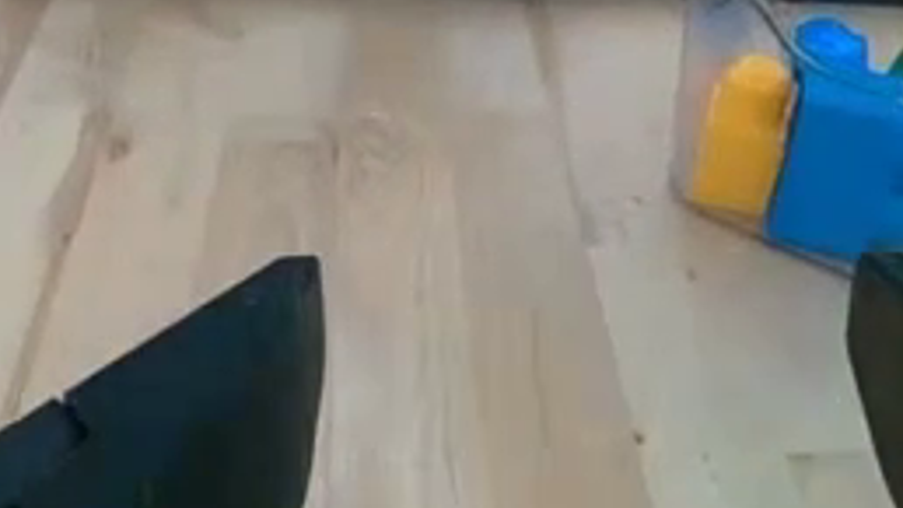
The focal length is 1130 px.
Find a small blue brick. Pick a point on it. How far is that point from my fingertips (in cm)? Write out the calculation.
Where the fingertips would meet: at (585, 294), depth ≈ 10.9 cm
Small blue brick: at (869, 162), depth ≈ 40.6 cm
Ahead = object depth - fingertip depth = 40.6 - 10.9 = 29.7 cm
Right of the fingertips ≈ 13.1 cm
Down from the fingertips ≈ 0.3 cm
Straight-line distance = √(ahead² + right² + down²) = √(29.7² + 13.1² + 0.3²) = 32.5 cm
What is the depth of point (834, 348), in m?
0.391
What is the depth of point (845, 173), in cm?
41.0
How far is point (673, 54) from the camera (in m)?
0.554
